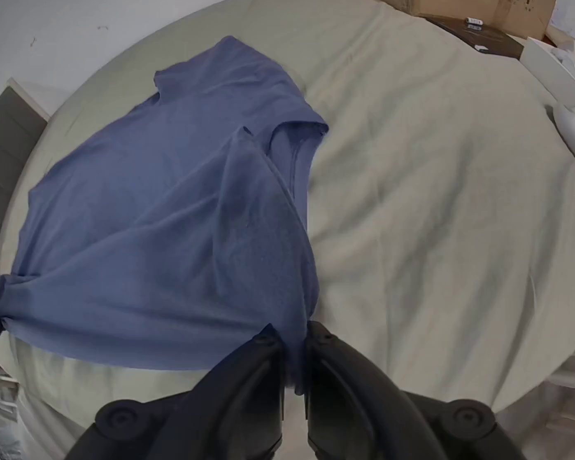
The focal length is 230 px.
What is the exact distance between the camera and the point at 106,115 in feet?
1.167

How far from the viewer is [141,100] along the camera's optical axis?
0.328m

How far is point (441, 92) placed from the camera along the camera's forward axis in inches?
7.88

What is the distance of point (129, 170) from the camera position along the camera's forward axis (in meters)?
0.245

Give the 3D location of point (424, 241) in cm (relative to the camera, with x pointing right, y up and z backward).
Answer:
(10.0, -0.8, -15.1)

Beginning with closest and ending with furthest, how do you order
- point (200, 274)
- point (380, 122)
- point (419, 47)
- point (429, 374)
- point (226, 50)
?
point (429, 374) < point (200, 274) < point (380, 122) < point (419, 47) < point (226, 50)

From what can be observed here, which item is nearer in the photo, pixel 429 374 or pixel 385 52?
pixel 429 374

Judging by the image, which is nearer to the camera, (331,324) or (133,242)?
(331,324)

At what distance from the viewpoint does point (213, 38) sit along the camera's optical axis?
373mm

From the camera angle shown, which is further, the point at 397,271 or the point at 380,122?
the point at 380,122

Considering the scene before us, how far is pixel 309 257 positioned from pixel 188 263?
3.89 inches

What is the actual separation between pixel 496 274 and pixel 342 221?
130 millimetres

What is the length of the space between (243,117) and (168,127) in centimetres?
11.0

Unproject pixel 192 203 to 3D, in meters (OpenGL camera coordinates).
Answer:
(-0.087, 0.024, -0.203)

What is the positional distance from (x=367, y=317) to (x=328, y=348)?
73 millimetres

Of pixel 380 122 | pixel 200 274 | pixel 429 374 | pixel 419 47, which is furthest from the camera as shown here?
pixel 419 47

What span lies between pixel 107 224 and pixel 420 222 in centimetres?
31.1

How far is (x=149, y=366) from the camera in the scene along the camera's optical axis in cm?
15.2

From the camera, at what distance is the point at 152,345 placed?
0.510 ft

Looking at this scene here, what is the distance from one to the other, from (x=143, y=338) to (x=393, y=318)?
19.3cm

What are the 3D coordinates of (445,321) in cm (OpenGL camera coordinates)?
(10.6, -6.3, -12.7)

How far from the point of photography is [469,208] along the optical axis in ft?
0.495

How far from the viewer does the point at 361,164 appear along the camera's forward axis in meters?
0.184
